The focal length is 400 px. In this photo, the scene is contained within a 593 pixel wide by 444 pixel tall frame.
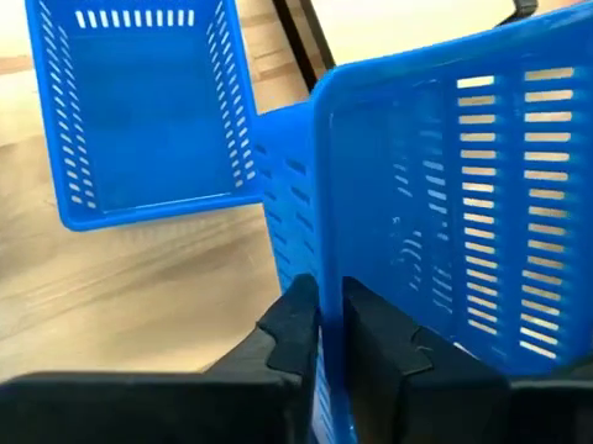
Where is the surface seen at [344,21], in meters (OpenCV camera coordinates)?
(0.034, -0.143, 0.286)

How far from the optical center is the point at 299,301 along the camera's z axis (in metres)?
0.086

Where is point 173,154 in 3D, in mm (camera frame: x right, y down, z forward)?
(-86, -47, 281)

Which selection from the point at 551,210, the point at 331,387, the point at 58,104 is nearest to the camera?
the point at 331,387

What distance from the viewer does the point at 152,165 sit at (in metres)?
0.276

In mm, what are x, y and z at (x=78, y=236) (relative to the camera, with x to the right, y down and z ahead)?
(-142, 9, 260)

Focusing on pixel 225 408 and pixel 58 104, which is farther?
pixel 58 104

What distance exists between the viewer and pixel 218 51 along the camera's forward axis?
0.916 ft

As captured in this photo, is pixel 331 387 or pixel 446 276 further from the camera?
pixel 446 276

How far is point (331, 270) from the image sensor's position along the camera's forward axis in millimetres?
87

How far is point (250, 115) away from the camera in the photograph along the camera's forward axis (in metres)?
0.243

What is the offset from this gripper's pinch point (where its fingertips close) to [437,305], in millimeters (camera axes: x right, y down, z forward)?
(53, 17, 69)

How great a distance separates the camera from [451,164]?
0.531 feet

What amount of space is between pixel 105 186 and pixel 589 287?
0.267 m

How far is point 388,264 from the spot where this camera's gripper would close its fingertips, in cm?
7.0

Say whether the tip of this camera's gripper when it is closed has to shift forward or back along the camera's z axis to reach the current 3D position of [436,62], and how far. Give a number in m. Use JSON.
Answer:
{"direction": "back", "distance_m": 0.021}

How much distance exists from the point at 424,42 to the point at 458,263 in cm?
21.1

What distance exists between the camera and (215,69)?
288 mm

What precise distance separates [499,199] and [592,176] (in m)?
0.030

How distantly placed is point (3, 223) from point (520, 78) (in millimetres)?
288

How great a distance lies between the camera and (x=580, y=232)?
13.9 centimetres

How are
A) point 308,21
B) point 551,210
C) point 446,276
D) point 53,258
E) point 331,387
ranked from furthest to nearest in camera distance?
point 308,21 → point 53,258 → point 446,276 → point 551,210 → point 331,387

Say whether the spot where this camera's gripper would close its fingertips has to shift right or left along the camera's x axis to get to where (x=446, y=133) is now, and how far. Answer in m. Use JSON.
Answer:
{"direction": "right", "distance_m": 0.050}

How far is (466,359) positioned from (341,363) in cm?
3.4

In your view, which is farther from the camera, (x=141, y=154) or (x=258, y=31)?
(x=258, y=31)

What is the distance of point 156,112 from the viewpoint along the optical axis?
281 millimetres

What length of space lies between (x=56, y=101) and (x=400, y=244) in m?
0.198
